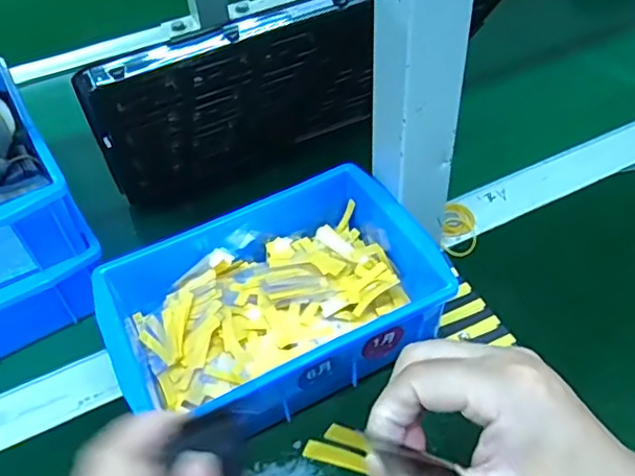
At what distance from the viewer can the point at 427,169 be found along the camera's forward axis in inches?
15.45

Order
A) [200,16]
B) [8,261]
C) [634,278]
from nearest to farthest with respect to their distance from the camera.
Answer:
[8,261] → [634,278] → [200,16]

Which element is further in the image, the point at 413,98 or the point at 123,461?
the point at 413,98

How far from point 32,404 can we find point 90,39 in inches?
23.99

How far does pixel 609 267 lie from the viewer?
17.50 inches

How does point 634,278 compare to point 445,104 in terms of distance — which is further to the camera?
point 634,278

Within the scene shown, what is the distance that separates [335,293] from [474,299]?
0.105 metres

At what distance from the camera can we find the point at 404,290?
420mm

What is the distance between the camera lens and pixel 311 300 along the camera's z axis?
39.6 cm

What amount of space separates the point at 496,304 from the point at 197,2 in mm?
522

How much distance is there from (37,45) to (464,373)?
0.806m

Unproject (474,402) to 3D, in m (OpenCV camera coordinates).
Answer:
(0.058, 0.060, 0.219)

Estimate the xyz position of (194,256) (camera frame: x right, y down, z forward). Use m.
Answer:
(-0.089, 0.013, 0.432)

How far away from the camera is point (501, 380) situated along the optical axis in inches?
8.60

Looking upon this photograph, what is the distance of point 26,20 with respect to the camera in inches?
31.84

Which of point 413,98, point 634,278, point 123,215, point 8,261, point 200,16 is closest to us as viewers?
point 413,98

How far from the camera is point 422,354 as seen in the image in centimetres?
25.0

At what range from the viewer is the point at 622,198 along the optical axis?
485 mm

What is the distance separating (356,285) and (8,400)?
246mm

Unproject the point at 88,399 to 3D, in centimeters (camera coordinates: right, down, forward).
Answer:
(-15.1, 10.7, 39.4)

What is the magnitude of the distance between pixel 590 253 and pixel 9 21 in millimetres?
770

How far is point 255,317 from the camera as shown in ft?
1.265

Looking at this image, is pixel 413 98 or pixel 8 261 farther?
pixel 8 261
